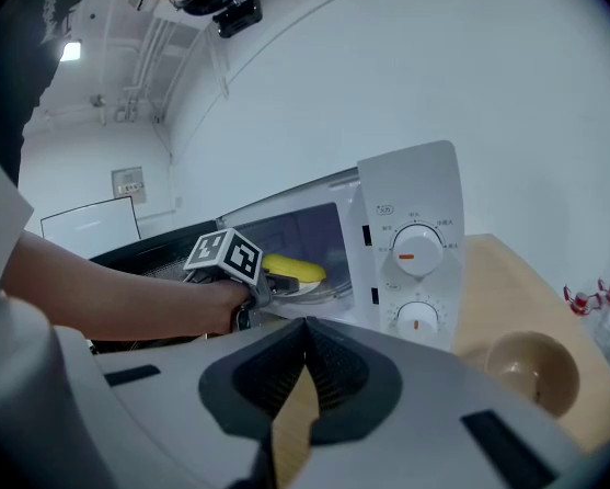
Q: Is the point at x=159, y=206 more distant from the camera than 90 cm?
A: yes
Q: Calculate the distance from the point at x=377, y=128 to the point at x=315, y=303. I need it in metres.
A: ~0.662 m
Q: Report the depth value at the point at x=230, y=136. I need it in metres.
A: ~0.990 m
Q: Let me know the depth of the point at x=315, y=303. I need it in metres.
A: ~0.291 m
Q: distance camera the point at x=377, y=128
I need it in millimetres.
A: ~529 mm
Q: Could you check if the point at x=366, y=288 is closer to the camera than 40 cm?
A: yes
